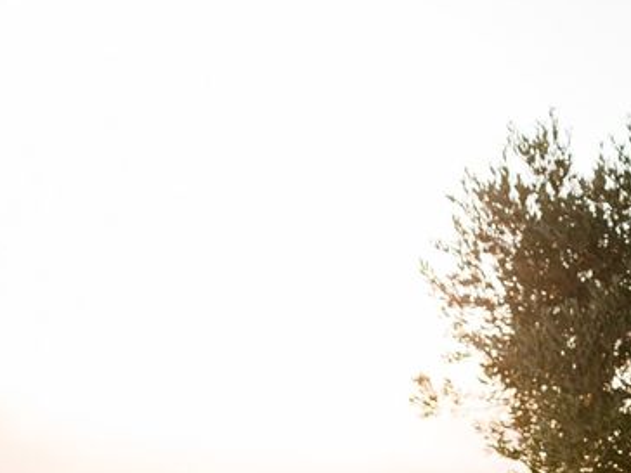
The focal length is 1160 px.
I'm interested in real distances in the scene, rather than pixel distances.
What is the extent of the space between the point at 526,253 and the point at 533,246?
105 millimetres

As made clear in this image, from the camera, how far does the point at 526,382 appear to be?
11573 millimetres

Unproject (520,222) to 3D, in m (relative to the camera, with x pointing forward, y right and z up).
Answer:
(12.42, 2.22, 0.15)

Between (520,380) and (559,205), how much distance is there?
6.58 feet

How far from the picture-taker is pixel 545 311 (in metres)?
11.5

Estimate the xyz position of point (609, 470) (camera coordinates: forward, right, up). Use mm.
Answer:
(11149, 2895, -2309)

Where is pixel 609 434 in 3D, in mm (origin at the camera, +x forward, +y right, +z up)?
(10965, 2844, -1915)

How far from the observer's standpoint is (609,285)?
11697 millimetres

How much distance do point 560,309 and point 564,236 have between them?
0.82 m

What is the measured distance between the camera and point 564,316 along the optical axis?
11.6m

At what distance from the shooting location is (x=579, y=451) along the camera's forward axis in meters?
11.0

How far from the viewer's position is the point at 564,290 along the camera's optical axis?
11941 mm

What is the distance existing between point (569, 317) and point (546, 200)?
5.16 ft

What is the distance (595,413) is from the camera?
36.1ft

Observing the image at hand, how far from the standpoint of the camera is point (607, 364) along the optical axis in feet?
37.0

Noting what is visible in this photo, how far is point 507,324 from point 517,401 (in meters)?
0.83

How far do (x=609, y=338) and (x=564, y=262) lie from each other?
1.07 m

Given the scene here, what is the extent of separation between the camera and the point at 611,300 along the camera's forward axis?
11237 millimetres
